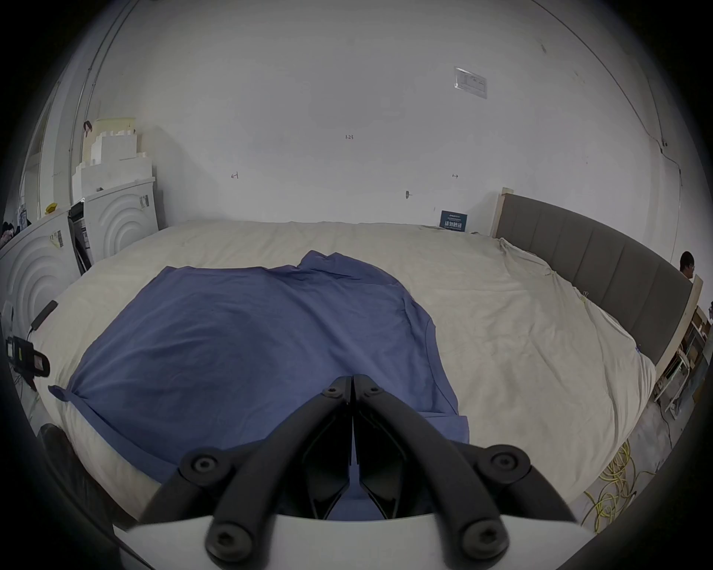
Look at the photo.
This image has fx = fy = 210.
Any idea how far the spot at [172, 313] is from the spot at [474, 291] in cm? 69.6 cm
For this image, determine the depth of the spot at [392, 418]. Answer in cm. 6.6 cm
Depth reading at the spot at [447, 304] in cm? 43.3 cm
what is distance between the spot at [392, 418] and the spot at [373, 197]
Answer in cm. 114.9 cm
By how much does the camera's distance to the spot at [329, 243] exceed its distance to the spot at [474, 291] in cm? 23.8 cm
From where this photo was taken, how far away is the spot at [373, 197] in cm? 108.4 cm
